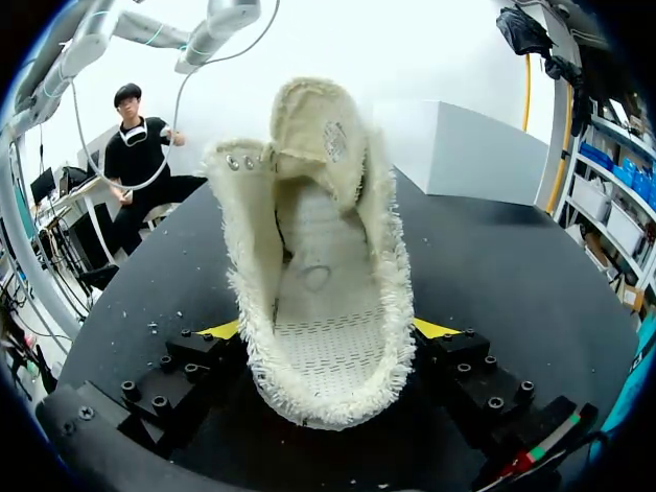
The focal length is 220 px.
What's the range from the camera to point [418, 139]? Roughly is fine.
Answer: Point [418, 139] is at a depth of 30 cm.
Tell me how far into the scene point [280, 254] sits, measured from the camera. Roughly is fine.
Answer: From where the picture was taken, point [280, 254] is about 16 cm away.
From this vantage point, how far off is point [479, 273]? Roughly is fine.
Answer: The distance between the lens and point [479, 273] is 16 cm.
